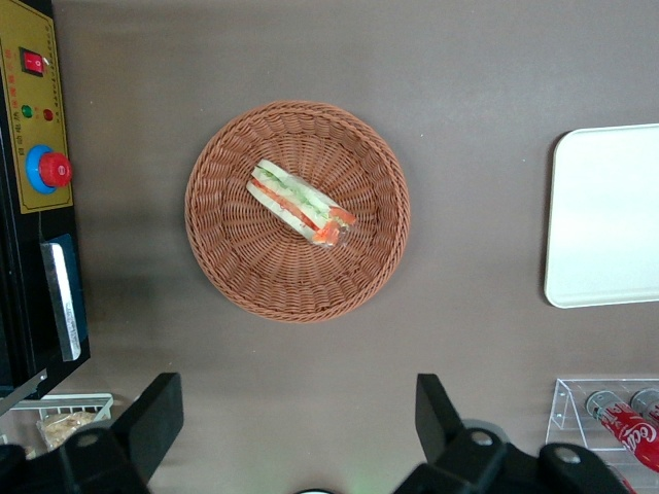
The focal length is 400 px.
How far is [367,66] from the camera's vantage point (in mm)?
528

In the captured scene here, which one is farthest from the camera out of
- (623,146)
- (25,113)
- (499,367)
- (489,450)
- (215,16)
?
(499,367)

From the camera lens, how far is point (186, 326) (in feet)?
2.027

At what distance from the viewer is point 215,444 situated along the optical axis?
67.5 cm

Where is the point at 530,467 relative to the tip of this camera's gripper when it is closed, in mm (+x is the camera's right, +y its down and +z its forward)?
(62, 2, -64)

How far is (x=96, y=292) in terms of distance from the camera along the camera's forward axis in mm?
600

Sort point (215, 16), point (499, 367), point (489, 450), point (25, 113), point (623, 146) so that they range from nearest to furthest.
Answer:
point (489, 450) → point (25, 113) → point (215, 16) → point (623, 146) → point (499, 367)

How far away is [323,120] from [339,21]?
137 mm

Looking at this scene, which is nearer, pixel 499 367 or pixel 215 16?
pixel 215 16

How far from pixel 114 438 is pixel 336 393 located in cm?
57.9

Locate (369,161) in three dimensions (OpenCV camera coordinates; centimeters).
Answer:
(4.9, -12.1, 52.9)

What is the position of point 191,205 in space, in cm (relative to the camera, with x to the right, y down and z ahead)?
(-18.4, -6.1, 51.9)

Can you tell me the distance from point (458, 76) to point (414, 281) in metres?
0.293

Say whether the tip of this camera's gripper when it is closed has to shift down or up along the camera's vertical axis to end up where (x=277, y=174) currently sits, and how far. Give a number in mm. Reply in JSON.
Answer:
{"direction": "up", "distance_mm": 151}

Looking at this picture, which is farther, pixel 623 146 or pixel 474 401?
pixel 474 401

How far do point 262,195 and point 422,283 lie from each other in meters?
0.276

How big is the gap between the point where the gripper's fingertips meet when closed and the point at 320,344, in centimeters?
47.7

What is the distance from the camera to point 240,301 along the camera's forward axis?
0.550 m

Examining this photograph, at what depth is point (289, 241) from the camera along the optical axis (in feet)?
1.876

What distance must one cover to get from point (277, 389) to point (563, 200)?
1.725 feet

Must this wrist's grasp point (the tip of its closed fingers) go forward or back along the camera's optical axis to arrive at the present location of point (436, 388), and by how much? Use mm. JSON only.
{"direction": "back", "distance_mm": 31}

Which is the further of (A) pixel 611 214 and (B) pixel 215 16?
(A) pixel 611 214

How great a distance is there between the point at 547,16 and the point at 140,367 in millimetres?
774

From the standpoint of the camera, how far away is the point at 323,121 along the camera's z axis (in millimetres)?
502

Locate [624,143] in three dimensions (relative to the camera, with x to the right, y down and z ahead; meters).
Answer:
(0.411, -0.153, 0.558)

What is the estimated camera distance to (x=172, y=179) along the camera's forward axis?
1.836ft

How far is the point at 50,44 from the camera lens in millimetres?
498
